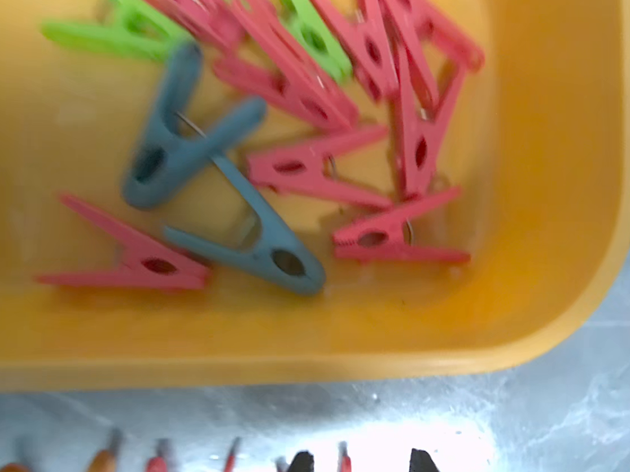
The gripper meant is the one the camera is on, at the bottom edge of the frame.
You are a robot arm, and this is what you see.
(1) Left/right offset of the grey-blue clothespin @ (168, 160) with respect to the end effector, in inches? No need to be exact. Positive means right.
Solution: -3
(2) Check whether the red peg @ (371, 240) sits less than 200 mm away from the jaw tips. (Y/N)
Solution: Y
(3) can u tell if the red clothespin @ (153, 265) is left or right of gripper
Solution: left
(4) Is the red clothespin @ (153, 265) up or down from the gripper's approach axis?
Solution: up
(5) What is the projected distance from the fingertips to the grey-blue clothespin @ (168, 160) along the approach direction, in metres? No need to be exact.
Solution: 0.07
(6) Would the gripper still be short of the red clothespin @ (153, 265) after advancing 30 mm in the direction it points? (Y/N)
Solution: Y
